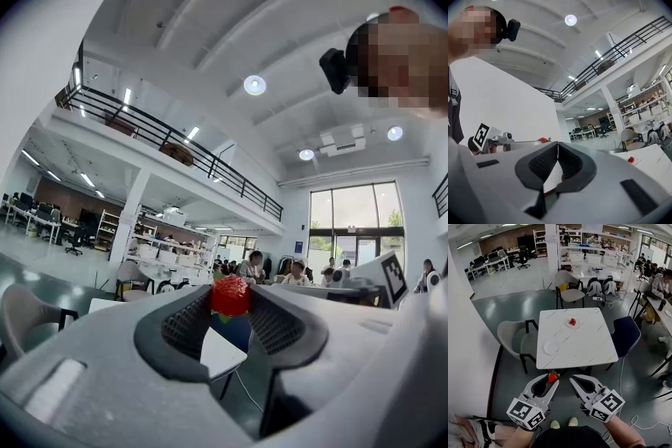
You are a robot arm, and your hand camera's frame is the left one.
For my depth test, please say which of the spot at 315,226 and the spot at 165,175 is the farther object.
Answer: spot at 315,226
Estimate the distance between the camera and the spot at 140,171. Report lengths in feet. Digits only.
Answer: 7.2
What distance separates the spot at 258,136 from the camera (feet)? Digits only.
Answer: 14.9
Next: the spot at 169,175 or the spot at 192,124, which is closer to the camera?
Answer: spot at 169,175
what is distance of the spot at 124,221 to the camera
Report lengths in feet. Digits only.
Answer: 6.6
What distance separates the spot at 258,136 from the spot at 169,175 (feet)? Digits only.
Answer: 13.2
